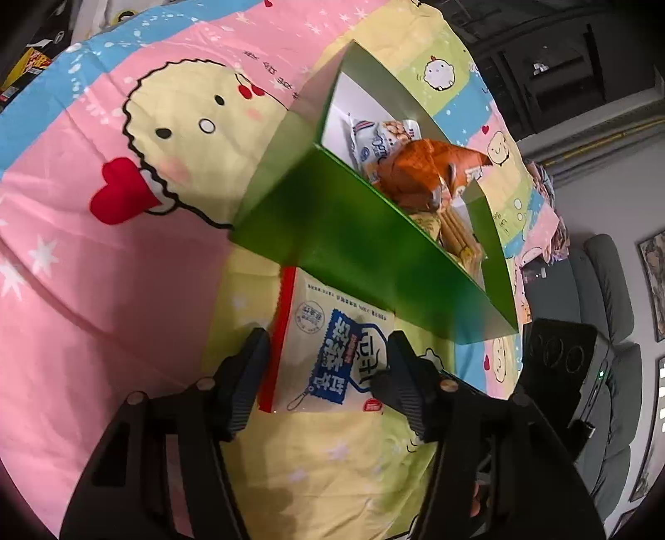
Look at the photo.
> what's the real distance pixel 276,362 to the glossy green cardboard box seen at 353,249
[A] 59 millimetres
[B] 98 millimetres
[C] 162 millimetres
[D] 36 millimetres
A
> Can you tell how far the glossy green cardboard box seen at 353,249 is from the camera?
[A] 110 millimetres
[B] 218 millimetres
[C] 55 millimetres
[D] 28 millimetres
A
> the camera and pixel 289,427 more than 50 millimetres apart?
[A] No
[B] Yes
B
